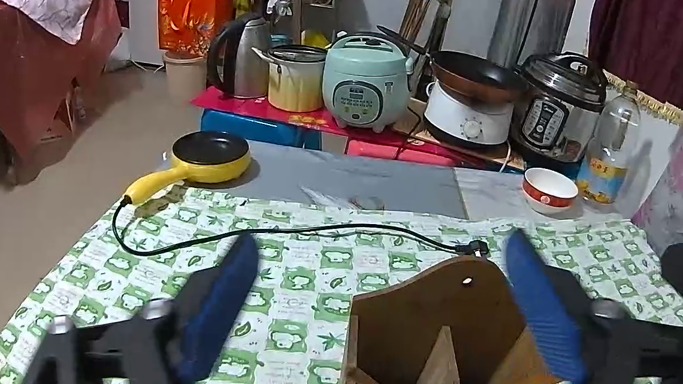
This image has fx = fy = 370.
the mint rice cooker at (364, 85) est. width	20.6 centimetres
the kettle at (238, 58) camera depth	91.5 centimetres
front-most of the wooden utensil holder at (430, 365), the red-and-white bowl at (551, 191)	the wooden utensil holder
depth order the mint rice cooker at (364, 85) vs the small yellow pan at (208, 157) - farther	the mint rice cooker
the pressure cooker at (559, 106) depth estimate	83.3 centimetres
